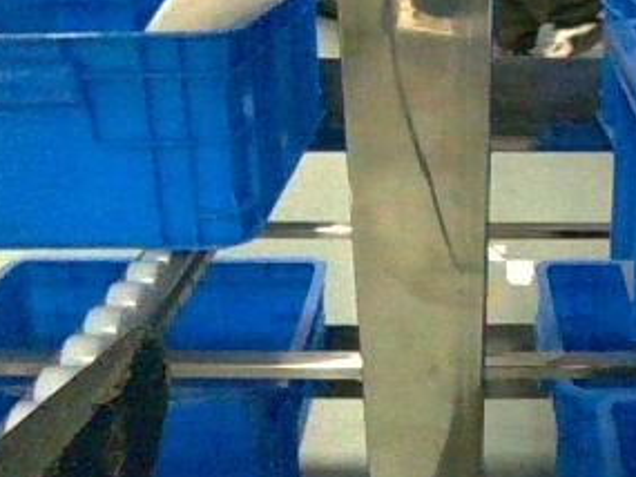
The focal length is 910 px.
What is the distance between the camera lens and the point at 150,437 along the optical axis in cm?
10.2

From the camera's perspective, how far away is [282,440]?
102.8cm

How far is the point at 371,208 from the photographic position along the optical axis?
251 millimetres

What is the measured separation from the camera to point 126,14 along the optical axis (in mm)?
1037

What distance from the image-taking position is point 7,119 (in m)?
0.67

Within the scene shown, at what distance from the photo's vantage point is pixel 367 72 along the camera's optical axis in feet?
0.75

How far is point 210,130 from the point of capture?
2.167 ft

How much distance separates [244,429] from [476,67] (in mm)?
749

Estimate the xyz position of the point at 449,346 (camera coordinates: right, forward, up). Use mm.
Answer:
(40, 273, -32)

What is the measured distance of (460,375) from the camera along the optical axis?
27.9 cm

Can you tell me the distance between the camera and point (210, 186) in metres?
0.68

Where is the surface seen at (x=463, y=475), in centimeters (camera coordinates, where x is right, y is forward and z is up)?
(4.8, 30.4, -7.8)

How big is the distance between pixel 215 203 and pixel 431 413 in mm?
418

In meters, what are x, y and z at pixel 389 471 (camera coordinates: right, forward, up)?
(0.024, 0.306, -0.076)
